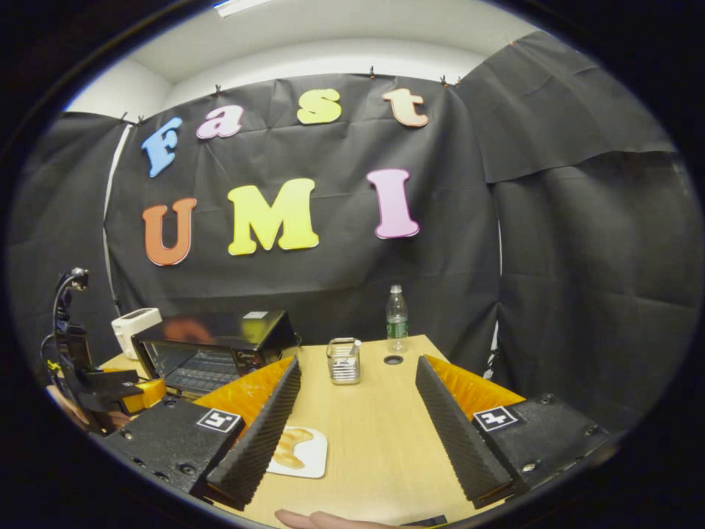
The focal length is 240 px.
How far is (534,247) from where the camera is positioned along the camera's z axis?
0.642m

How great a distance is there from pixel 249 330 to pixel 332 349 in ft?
0.727

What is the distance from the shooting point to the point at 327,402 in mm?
424

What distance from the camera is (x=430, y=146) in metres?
0.852

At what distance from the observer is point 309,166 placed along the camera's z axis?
2.939 ft

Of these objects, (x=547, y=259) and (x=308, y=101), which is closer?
(x=547, y=259)

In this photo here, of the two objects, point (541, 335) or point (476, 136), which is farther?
point (476, 136)

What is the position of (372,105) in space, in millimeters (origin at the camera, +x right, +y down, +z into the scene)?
(96, -888, 907)

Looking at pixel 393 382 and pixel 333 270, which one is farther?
pixel 333 270

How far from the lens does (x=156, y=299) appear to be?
0.775m

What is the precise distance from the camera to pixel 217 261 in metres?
0.823

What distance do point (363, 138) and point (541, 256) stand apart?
889 mm

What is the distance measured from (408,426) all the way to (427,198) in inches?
33.57

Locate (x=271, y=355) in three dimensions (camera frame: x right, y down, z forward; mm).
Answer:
(-146, 183, 377)

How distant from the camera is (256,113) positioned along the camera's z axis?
0.856m

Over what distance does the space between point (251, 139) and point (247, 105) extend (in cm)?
29.6

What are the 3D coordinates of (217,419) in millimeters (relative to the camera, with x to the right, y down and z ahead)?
(-54, 68, 62)

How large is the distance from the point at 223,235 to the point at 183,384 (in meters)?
0.652

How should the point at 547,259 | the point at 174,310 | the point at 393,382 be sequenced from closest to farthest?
1. the point at 393,382
2. the point at 547,259
3. the point at 174,310

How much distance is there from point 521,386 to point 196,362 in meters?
1.144

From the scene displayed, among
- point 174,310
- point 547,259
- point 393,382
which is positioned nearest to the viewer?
point 393,382

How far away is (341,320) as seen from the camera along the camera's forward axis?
33.37 inches

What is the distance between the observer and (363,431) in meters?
0.322
